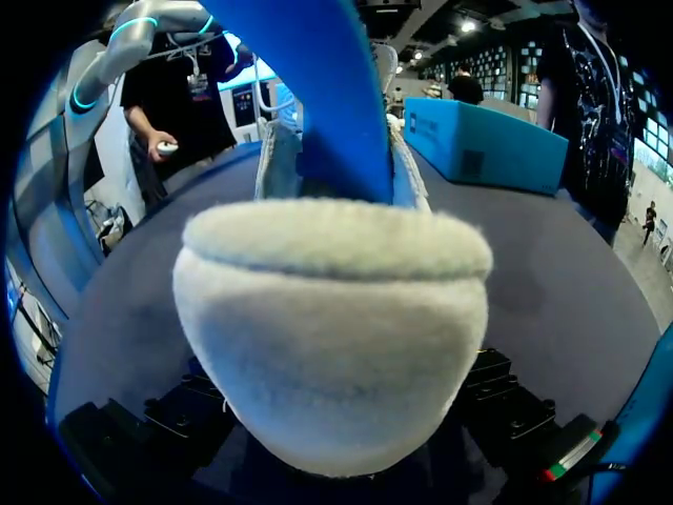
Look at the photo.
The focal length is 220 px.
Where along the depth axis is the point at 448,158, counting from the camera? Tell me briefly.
The point at 448,158 appears at a camera distance of 32.4cm.
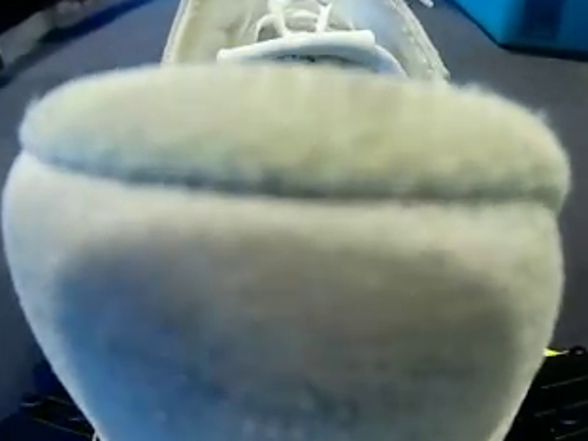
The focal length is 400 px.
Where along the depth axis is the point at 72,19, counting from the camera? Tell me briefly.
The point at 72,19 appears at a camera distance of 57.6cm.
